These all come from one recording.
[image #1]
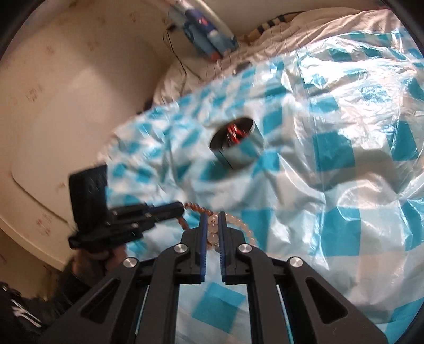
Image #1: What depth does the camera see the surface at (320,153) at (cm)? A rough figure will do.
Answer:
~18 centimetres.
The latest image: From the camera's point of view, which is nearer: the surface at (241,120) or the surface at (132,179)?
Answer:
The surface at (241,120).
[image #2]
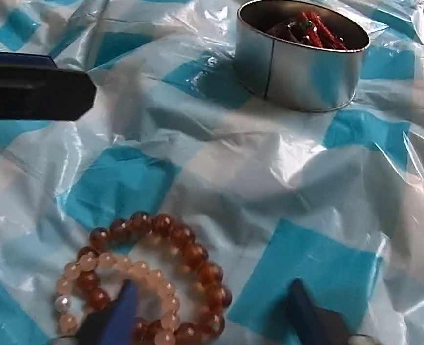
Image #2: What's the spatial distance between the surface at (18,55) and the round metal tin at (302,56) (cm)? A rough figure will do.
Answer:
~17 centimetres.
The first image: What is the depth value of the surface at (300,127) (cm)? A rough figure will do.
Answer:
~22 centimetres.
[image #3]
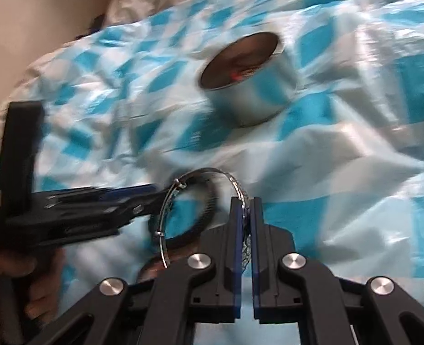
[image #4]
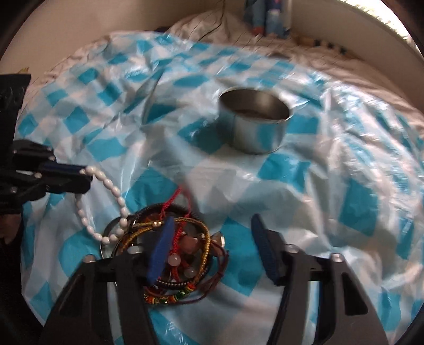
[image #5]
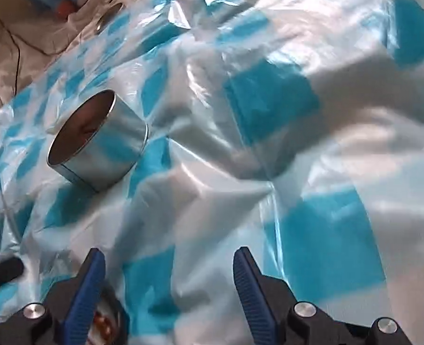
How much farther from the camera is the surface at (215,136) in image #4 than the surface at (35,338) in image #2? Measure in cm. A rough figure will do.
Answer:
11 centimetres.
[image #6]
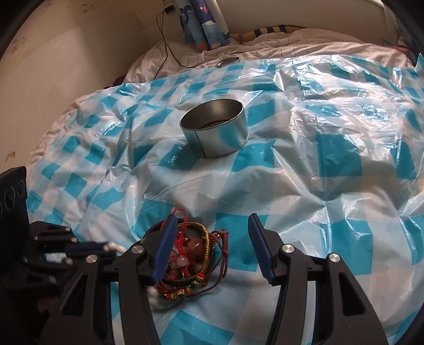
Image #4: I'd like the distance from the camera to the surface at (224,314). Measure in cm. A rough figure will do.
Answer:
~9 centimetres.
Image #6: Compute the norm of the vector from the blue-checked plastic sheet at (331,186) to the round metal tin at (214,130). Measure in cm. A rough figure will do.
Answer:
~15 centimetres.
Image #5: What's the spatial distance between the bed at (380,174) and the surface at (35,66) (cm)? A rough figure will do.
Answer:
~90 centimetres.
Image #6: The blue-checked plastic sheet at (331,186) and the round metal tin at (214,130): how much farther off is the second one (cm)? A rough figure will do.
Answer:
~6 centimetres.
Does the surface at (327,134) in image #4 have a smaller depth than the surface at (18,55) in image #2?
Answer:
No.
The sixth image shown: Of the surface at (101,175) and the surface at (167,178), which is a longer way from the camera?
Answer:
The surface at (101,175).
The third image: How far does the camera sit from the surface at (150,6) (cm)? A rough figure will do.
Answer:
~73 centimetres.
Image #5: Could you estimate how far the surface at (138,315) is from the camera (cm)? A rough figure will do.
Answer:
~16 centimetres.
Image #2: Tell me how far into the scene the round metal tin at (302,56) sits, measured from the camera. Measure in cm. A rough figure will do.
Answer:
~17 centimetres.
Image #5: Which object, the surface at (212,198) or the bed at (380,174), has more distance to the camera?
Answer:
The surface at (212,198).
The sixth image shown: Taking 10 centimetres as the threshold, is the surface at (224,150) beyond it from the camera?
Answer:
Yes.
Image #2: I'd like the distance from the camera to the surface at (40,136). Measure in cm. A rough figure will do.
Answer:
~18 centimetres.
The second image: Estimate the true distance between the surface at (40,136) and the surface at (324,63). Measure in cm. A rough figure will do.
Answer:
~19 centimetres.
